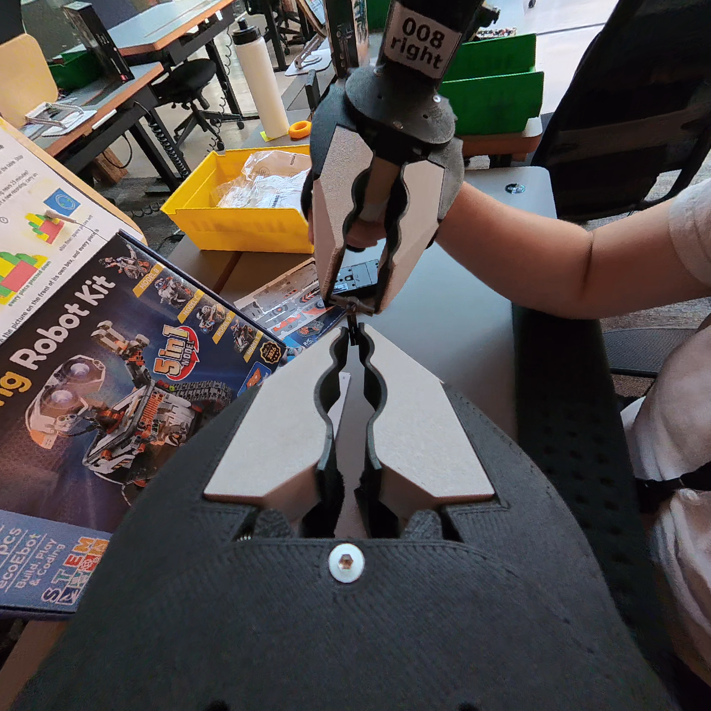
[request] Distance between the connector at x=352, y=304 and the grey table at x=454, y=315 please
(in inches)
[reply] ~13.0 inches
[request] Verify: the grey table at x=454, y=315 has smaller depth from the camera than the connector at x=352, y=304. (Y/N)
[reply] N
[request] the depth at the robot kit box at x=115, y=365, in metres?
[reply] ~0.291 metres
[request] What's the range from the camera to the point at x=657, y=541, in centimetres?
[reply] ~27.8 centimetres
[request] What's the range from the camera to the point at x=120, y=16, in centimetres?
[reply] ~215.4 centimetres
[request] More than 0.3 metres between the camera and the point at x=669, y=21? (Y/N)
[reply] Y
